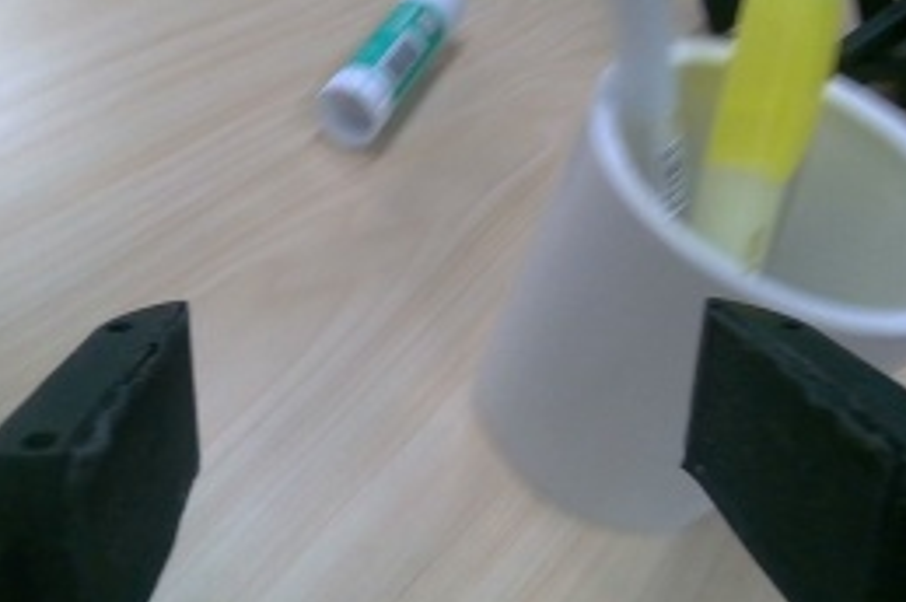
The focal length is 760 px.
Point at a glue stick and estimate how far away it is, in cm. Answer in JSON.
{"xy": [362, 96], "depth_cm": 26.5}
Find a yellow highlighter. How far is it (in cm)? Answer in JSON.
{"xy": [785, 54], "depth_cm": 16.3}
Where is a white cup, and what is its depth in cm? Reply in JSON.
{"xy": [883, 274], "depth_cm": 17.8}
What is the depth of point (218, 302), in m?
0.229
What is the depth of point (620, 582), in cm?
19.7
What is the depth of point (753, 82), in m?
0.167
